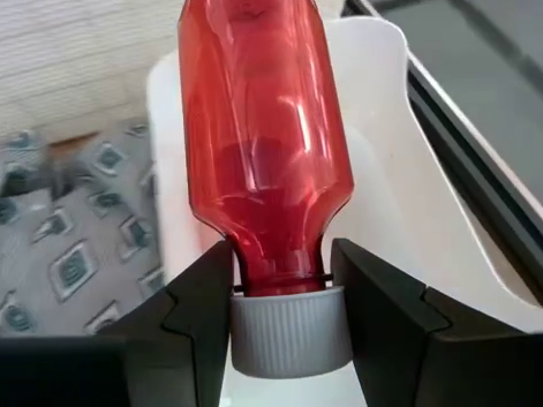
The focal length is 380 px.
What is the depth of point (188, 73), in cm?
10.0
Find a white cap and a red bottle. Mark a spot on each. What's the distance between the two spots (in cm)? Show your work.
White cap: at (292, 344), depth ≈ 8.0 cm
Red bottle: at (271, 182), depth ≈ 8.9 cm
Gap across the image ≈ 3.5 cm
Depth gap = 8.9 − 8.0 = 0.9 cm
Total distance = √(gap across the image² + depth gap²) = √(3.5² + 0.9²) = 3.6 cm
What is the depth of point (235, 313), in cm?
8.6
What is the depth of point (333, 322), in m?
0.084
